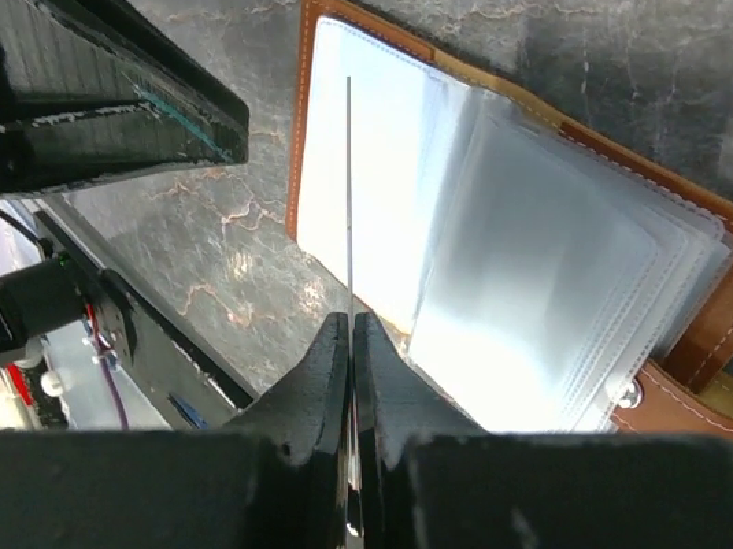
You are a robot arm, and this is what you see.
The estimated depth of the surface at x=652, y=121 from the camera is 0.132 meters.
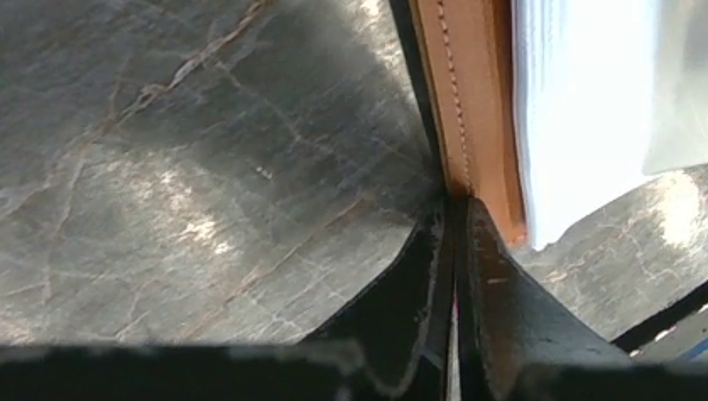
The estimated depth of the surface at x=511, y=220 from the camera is 0.155 meters.
